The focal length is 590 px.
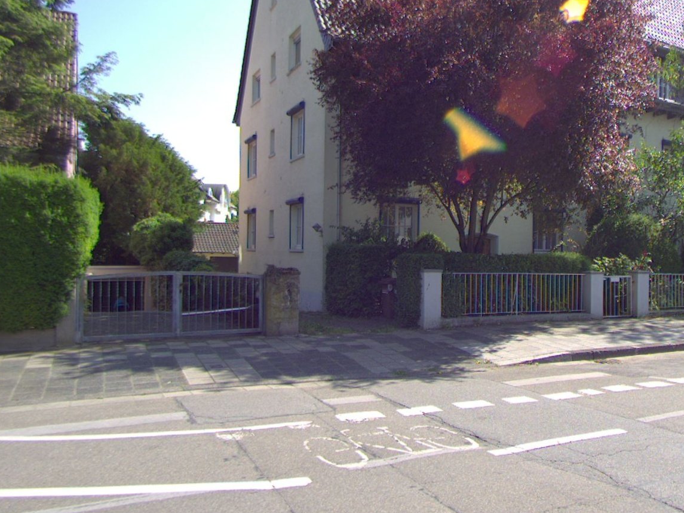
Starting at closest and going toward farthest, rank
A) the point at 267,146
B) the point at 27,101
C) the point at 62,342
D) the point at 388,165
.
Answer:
1. the point at 62,342
2. the point at 388,165
3. the point at 27,101
4. the point at 267,146

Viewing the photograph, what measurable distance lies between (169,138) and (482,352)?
28248 mm

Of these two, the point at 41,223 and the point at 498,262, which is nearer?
the point at 41,223

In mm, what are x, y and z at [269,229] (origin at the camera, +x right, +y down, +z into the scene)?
(-2647, -965, 22335)

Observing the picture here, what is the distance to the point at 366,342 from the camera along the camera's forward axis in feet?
31.2

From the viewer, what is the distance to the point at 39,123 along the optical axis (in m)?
16.6

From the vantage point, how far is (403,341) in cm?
969

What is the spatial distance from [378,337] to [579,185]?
548cm

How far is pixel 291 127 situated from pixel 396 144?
348 inches

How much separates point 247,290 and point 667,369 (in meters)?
7.32

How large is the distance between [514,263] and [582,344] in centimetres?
378

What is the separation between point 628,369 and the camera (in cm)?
772

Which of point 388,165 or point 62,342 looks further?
point 388,165

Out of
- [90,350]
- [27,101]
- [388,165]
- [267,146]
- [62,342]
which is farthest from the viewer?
[267,146]

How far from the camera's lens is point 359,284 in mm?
14261

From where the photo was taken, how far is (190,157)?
119 feet

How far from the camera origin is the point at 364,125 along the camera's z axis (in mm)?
12874

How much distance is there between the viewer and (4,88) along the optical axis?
1650cm

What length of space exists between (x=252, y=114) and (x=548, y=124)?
1647 centimetres

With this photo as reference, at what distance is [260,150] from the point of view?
77.8 ft

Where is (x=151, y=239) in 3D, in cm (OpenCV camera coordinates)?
(-725, -64, 2351)

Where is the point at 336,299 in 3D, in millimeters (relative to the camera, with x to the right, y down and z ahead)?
(-103, 1088, 15553)
